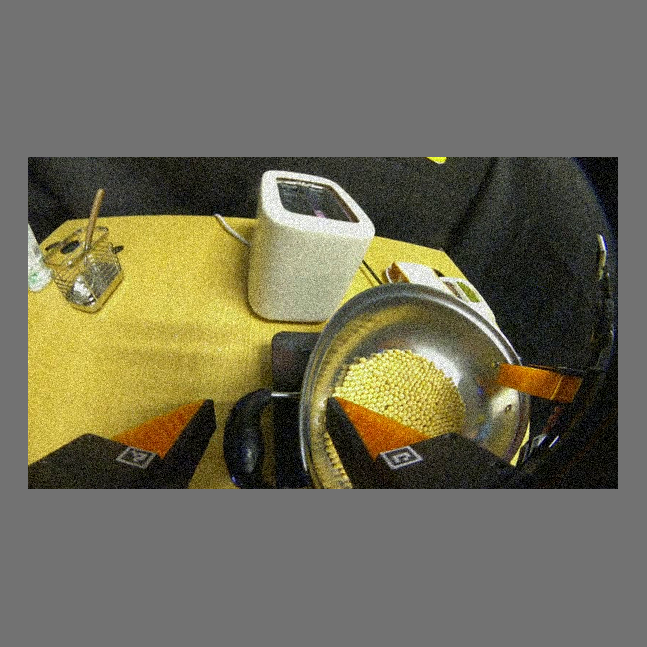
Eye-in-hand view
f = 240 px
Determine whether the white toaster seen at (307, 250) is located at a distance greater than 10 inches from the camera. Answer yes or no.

No.

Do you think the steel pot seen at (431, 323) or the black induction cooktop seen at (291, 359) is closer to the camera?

The black induction cooktop.

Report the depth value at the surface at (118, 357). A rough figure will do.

About 8 inches.

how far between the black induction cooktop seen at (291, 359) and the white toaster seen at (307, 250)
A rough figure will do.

About 5 inches.

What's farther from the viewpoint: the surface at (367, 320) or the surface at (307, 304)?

The surface at (307, 304).

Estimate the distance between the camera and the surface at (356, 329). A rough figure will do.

About 9 inches.

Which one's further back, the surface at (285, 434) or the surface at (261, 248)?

The surface at (261, 248).

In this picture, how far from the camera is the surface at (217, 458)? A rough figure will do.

About 7 inches.

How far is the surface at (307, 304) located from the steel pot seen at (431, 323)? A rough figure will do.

About 6 inches.

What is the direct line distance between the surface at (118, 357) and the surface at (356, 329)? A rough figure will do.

About 11 inches.

